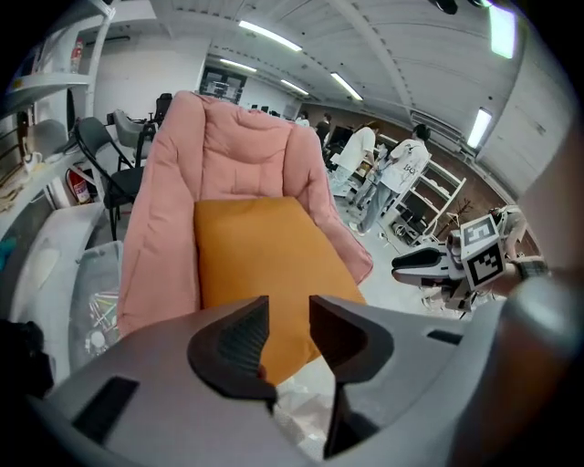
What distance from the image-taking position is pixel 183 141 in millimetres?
312

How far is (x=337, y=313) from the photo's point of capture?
68mm

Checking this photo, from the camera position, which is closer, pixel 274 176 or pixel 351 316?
pixel 351 316

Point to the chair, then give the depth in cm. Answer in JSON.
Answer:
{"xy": [315, 175], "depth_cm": 56.4}

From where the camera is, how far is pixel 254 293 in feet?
0.78

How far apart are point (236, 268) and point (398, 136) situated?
5.09 metres

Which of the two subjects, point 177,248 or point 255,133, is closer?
point 177,248

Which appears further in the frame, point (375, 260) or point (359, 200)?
point (359, 200)

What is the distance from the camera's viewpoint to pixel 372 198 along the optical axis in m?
1.67

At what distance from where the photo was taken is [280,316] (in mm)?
227

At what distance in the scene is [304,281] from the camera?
0.29 m

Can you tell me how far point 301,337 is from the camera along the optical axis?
211mm

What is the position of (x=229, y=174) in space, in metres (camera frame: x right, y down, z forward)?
(-0.238, -0.220, 0.487)

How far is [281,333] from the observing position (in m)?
0.21

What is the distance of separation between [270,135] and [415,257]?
2.101 ft

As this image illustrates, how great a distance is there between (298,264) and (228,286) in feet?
0.52

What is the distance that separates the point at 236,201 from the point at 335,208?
1.253ft

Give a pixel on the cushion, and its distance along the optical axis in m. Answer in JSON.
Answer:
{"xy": [265, 265], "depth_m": 0.282}

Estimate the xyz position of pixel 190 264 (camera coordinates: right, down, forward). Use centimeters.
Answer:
(-20.6, 6.9, 24.2)
